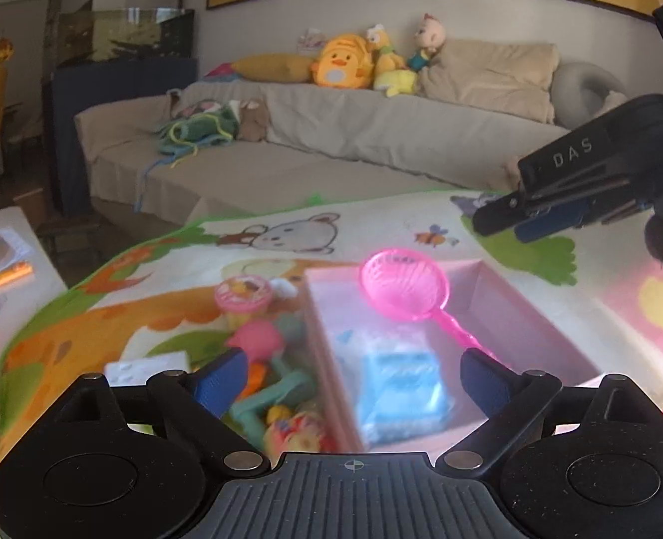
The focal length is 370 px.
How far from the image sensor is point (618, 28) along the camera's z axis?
80.5 centimetres

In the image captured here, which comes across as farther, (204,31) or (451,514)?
(204,31)

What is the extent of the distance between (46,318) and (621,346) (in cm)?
76.7

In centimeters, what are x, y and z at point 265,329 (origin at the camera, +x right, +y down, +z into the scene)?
(-5.6, 5.1, 31.2)

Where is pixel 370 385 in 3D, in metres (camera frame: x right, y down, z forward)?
(0.027, 0.081, 0.251)

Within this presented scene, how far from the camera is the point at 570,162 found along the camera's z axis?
0.431ft

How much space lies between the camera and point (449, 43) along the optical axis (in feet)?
3.824

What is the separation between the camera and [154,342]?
32.8 centimetres

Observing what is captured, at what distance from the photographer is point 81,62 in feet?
5.136

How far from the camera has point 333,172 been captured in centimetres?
120.2

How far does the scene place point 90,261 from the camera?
1.246 meters

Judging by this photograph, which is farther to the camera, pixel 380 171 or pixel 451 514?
pixel 380 171

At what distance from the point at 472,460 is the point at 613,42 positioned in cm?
148.5

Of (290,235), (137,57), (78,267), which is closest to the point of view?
(290,235)

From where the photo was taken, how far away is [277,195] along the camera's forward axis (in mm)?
1001

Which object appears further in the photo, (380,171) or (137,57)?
(137,57)

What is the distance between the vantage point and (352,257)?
652mm

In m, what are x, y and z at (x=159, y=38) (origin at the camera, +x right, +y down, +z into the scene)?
(-1.166, -1.509, 1.940)

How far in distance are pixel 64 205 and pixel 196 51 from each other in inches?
51.37

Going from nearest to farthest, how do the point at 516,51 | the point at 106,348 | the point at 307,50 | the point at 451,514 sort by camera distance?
the point at 451,514, the point at 106,348, the point at 516,51, the point at 307,50

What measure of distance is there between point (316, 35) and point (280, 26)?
27.6 cm

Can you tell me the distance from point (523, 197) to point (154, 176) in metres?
1.291

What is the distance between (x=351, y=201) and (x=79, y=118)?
1.602 m
